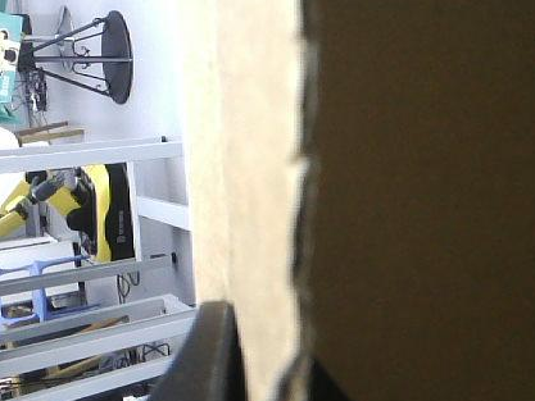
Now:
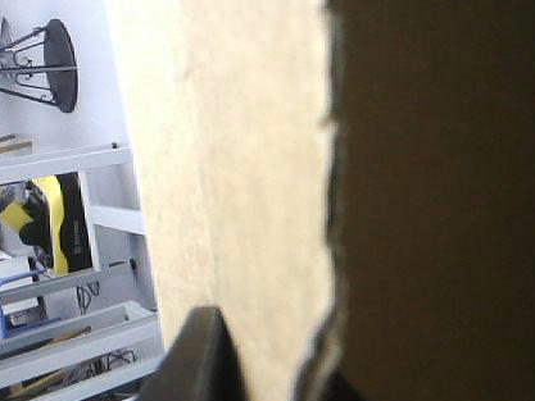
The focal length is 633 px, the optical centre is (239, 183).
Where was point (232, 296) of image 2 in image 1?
moved
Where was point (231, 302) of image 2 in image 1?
moved
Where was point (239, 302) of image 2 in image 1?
moved
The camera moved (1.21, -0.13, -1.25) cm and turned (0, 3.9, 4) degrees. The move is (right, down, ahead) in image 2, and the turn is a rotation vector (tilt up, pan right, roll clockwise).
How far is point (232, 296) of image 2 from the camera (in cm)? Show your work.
Same point in image 1: it moved, so can't triangulate
Depth by eye ≈ 9.4 cm
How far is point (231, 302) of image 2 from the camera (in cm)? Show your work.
Same point in image 1: it moved, so can't triangulate
Depth by eye ≈ 9.5 cm
